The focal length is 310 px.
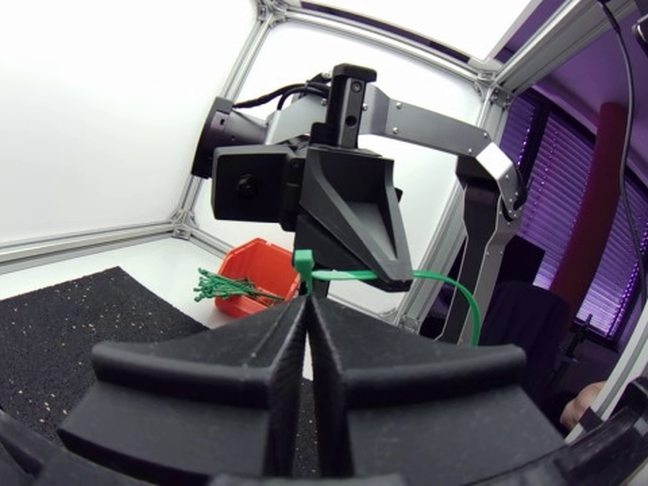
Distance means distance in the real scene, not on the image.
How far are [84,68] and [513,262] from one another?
2181 millimetres

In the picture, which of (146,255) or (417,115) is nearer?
(417,115)

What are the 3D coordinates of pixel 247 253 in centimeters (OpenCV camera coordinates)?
(-17.2, 2.4, 67.9)

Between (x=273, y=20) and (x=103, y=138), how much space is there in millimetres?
614

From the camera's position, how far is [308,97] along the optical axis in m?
0.23

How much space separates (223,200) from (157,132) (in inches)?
23.92

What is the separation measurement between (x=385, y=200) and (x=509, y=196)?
284 millimetres

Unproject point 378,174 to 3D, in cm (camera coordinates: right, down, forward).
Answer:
(3.0, -3.6, 16.0)

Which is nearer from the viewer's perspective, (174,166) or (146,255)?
(146,255)

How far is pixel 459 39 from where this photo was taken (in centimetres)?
59.0

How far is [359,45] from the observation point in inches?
29.17

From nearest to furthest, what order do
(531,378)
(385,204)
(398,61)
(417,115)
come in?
1. (385,204)
2. (417,115)
3. (398,61)
4. (531,378)

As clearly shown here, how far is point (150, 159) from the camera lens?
0.65 metres

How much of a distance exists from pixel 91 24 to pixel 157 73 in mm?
228

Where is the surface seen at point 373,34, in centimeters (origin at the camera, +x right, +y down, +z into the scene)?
(14.7, -57.8, 70.5)

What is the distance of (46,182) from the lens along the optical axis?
373mm

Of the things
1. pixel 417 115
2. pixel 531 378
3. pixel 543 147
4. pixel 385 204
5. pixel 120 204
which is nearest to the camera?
pixel 385 204

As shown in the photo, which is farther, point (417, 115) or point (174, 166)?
point (174, 166)

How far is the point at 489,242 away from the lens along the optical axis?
14.33 inches

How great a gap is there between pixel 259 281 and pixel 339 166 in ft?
2.09

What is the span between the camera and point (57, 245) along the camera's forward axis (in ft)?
1.34

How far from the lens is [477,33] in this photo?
0.53m

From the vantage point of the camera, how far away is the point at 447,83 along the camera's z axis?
728 millimetres
